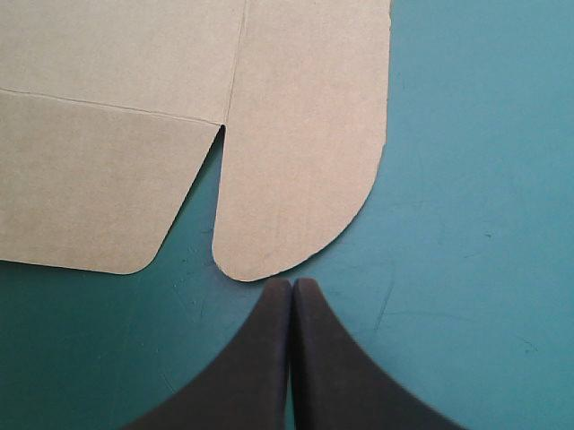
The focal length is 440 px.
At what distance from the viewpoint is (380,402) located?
0.218 ft

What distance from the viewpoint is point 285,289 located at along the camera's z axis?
11.0cm

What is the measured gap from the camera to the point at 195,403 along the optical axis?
0.07 meters

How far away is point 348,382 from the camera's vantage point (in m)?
0.07

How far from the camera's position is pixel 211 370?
0.249 feet

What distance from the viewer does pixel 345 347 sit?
8.5 centimetres

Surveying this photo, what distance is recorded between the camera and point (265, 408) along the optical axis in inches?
2.50

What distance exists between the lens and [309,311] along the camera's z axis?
0.10 m

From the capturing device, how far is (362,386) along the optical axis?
0.07 metres
